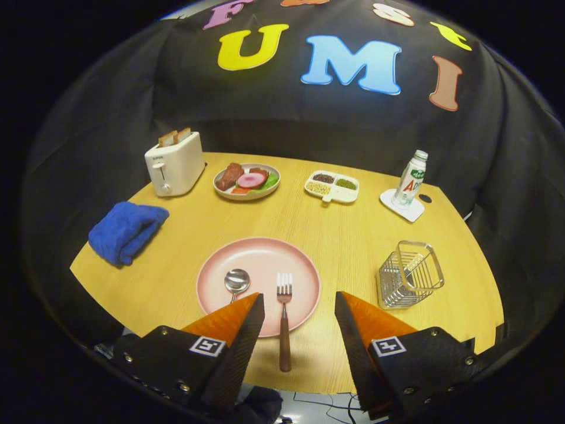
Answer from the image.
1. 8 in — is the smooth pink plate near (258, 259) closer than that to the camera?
no
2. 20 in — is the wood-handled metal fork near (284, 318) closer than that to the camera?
yes
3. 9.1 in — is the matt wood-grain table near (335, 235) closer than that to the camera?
no
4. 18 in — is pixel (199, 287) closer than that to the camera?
yes
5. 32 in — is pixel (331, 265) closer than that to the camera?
yes
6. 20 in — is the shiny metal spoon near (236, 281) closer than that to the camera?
yes
